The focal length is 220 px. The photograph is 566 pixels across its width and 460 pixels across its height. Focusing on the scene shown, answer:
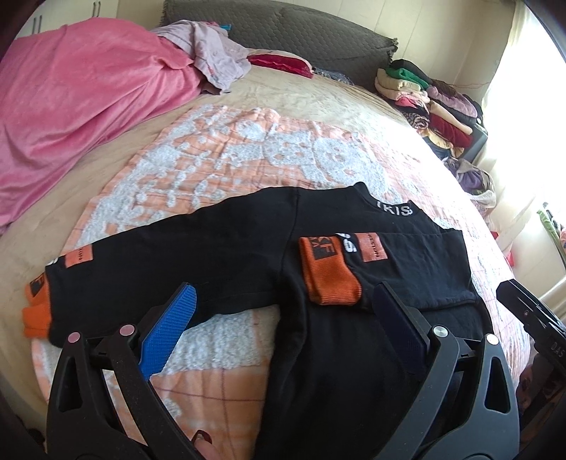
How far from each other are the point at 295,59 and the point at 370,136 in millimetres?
1003

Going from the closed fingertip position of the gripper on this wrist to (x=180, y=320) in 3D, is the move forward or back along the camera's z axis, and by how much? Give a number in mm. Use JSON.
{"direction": "back", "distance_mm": 43}

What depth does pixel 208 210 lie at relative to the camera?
250mm

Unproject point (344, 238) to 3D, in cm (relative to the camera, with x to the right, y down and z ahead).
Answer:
(7.6, 1.6, 26.4)

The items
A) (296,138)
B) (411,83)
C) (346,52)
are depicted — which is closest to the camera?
(296,138)

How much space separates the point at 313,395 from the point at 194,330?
12.0 centimetres

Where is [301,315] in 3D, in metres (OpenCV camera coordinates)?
(0.017, 0.080, 0.183)

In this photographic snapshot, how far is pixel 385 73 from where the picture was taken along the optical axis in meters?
1.42

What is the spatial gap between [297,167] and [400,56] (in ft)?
7.40

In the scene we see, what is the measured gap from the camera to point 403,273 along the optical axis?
0.861ft

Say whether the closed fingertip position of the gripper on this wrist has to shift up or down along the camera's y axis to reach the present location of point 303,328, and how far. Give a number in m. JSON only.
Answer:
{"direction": "down", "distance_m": 0.055}

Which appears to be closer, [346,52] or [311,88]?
[311,88]

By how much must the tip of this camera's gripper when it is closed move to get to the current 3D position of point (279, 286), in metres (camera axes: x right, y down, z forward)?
(-0.003, 0.022, 0.072)

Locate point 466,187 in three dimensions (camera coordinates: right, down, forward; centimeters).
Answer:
(133.0, -27.5, 114.1)

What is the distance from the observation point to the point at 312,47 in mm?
1378

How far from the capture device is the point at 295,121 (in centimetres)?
54.5

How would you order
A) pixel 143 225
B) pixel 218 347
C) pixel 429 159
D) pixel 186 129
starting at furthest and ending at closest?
pixel 429 159
pixel 186 129
pixel 143 225
pixel 218 347

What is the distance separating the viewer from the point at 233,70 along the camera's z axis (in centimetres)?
68.0

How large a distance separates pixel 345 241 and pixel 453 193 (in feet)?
1.95

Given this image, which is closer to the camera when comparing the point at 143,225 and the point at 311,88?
the point at 143,225

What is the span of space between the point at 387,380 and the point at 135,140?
559 mm

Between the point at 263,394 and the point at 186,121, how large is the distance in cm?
51.3

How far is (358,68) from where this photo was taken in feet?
4.85

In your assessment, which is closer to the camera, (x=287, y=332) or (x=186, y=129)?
(x=287, y=332)

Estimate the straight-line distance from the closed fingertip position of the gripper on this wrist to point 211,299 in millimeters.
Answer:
80

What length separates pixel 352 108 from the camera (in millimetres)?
842

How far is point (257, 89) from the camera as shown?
71.4cm
